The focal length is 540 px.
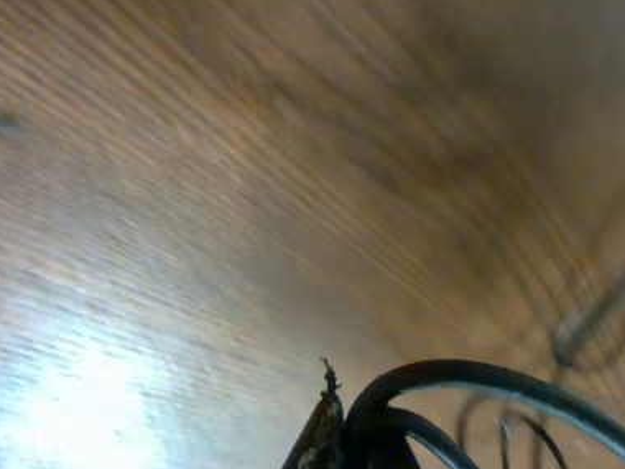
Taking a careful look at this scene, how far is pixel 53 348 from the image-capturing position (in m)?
0.12

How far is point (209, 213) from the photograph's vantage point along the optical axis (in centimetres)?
12.2

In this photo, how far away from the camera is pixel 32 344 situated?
115 millimetres

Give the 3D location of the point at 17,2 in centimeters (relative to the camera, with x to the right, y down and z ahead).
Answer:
(-4.6, -3.6, 8.8)

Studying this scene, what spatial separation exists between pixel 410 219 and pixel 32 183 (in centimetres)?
9.7

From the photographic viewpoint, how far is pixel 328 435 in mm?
79

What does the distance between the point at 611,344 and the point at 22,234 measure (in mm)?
305

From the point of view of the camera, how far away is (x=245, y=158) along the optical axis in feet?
0.40

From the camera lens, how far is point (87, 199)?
0.11m

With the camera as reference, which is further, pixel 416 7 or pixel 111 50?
pixel 416 7

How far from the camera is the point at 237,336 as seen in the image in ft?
0.47

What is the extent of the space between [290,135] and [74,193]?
1.82 inches

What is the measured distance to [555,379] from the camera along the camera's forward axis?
274mm

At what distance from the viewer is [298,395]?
0.17 metres

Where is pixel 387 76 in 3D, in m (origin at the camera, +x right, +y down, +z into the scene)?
(0.019, -0.038, 0.130)

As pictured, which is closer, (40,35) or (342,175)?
(40,35)

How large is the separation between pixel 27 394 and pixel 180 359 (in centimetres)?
3.3

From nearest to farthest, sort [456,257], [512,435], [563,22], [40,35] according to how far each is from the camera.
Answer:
[40,35], [563,22], [456,257], [512,435]

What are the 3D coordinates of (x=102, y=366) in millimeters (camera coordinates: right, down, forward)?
(-47, 30, 126)

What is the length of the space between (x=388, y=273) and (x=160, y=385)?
71 mm

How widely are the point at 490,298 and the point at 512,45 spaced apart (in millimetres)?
97

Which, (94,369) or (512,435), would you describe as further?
(512,435)

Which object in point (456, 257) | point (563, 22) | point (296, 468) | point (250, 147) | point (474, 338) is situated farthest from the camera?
point (474, 338)
